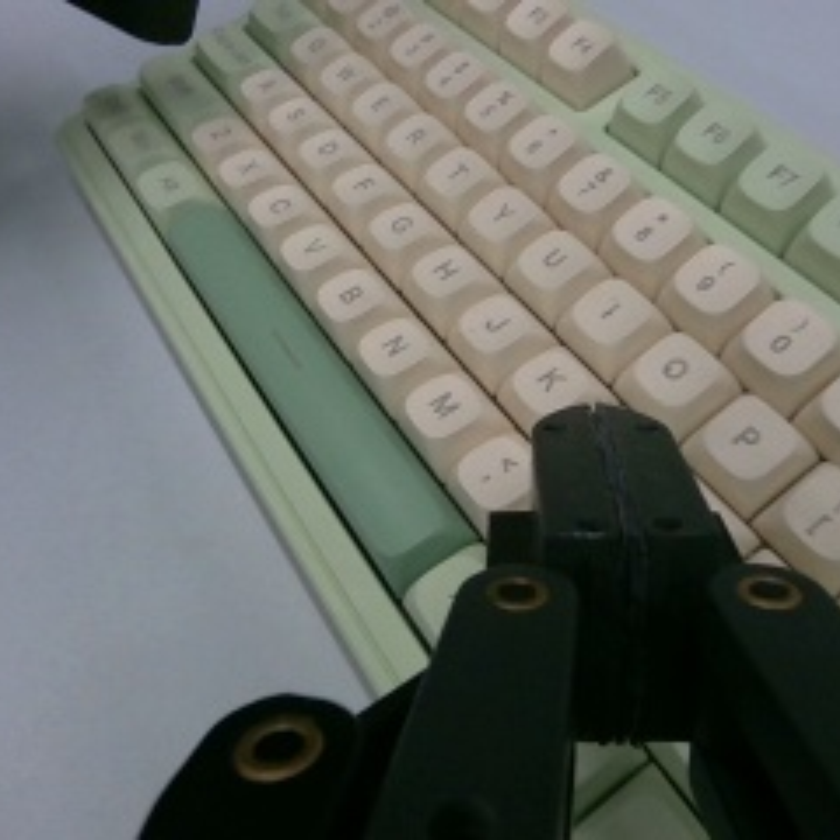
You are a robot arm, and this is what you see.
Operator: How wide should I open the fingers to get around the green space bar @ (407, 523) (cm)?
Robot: 1.8
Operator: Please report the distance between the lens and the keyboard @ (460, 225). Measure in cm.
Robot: 17.7
